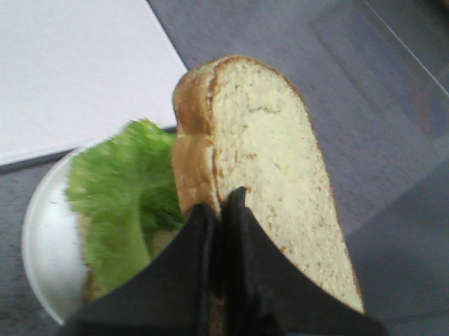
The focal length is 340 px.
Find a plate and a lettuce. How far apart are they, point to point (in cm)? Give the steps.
Plate: at (55, 269), depth ~ 25.1 cm
Lettuce: at (122, 187), depth ~ 27.5 cm
Gap across the image ~ 7.0 cm
Depth gap = 27.5 - 25.1 = 2.4 cm
Straight-line distance = sqrt(gap across the image**2 + depth gap**2) = sqrt(7.0**2 + 2.4**2) = 7.4 cm
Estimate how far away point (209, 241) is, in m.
0.100
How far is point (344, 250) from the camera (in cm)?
18.8
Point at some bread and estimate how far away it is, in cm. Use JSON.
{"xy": [245, 131], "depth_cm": 14.1}
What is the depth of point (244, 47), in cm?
52.9
